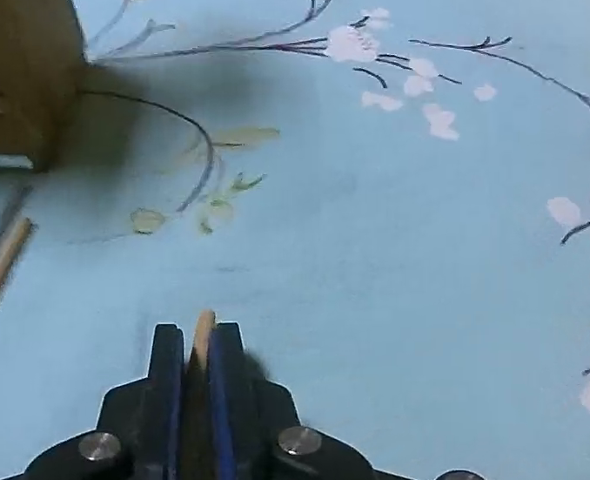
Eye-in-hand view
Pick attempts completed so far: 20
how far is it the tablecloth at column 396, row 213 to the surface at column 321, row 207
(Unit: inches) Answer in JSON.

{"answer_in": 0.9}

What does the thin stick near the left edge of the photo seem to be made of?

Probably wood

camera to the surface at column 18, row 209 distance pls
(Unit: inches) Answer in JSON.

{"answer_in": 6.3}

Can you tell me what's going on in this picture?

A black gripper points over a light blue surface decorated with blossoms and branches, with a thin tan stick between its fingers, another stick at the left edge and a brown box-like object in the upper left corner.

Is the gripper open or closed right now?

Nearly closed

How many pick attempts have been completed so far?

So far, 20 pick attempts have been completed.

Please compare the surface at column 516, row 119 and the surface at column 533, row 264 and say which is nearer to the camera. Answer in JSON.

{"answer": "surface at column 533, row 264"}

the depth at the tablecloth at column 396, row 213? (Unit: inches) Answer in JSON.

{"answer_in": 6.0}

